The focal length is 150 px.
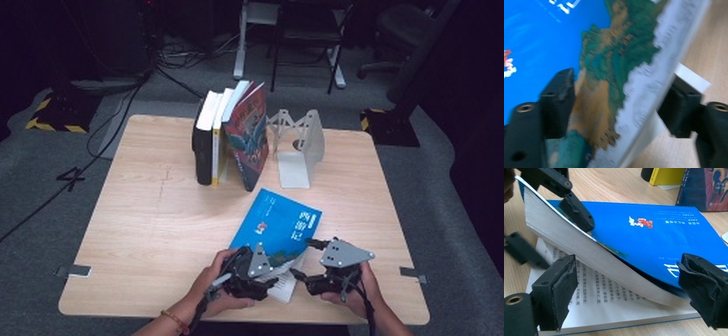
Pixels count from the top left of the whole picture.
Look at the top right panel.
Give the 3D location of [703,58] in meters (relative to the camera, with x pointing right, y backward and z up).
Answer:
(0.092, -0.167, 0.026)

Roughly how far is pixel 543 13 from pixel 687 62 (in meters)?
0.161

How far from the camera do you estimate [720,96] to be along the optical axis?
0.146 metres

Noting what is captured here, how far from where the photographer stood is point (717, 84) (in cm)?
15.2

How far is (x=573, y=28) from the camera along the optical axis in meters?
0.141

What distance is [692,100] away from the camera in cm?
6.7

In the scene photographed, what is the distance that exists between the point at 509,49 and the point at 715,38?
21.9 cm

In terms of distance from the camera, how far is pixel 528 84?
122 mm

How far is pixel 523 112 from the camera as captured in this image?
5.9 cm

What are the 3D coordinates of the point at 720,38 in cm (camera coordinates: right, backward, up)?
(11.8, -18.0, 5.2)

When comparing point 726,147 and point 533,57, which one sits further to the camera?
point 533,57

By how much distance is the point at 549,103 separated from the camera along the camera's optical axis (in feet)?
0.208

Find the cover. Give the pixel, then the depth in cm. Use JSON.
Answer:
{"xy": [508, 42], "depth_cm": 14.1}

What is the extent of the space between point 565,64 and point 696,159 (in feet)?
0.427

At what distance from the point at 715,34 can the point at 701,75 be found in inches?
2.41

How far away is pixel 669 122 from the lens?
76mm

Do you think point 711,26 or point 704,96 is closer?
point 704,96

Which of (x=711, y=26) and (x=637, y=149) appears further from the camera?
(x=711, y=26)
